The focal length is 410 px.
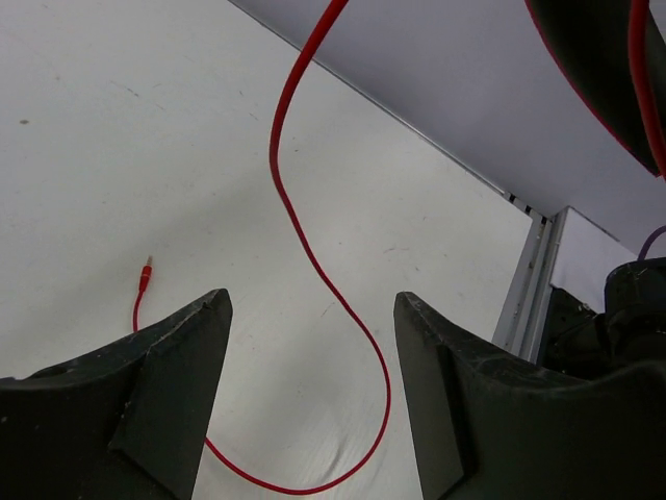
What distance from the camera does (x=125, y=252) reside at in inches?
13.24

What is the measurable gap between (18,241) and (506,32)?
59.9 centimetres

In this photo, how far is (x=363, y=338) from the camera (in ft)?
1.219

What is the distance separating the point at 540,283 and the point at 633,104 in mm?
392

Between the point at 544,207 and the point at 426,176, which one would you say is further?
the point at 544,207

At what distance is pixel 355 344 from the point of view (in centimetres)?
36.5

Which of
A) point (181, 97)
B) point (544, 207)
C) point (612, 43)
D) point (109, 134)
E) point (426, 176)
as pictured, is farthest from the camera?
point (544, 207)

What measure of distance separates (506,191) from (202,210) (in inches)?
18.91

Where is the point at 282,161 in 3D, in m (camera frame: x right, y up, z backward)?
(-0.049, 0.105, -0.465)

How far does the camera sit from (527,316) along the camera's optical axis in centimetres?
47.7

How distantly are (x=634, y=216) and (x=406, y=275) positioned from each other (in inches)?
16.09

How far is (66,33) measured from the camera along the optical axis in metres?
0.457

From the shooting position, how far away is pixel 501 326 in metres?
0.443

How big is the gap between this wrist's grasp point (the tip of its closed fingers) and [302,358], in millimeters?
203

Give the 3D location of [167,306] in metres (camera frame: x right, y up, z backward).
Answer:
(-0.125, -0.042, -0.323)

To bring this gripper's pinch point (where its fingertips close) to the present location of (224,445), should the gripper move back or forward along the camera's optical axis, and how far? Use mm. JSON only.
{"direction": "forward", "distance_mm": 132}

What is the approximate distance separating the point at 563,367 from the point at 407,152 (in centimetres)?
32.5

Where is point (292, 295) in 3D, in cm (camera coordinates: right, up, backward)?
(-2.9, -3.7, -37.1)

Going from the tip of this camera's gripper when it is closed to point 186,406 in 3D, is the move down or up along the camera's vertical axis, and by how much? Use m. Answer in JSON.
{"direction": "down", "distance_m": 0.023}

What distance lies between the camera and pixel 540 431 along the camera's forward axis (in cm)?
5.2

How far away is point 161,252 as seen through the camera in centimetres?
34.8

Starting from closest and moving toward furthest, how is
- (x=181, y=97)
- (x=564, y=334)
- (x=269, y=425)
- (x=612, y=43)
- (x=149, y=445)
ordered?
1. (x=149, y=445)
2. (x=612, y=43)
3. (x=269, y=425)
4. (x=564, y=334)
5. (x=181, y=97)

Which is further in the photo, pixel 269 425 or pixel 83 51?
pixel 83 51

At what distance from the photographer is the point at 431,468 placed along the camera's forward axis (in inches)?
3.78

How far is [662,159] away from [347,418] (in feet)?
0.859

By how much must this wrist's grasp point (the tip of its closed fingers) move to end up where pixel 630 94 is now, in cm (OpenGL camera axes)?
(13.1, 8.3, -1.8)
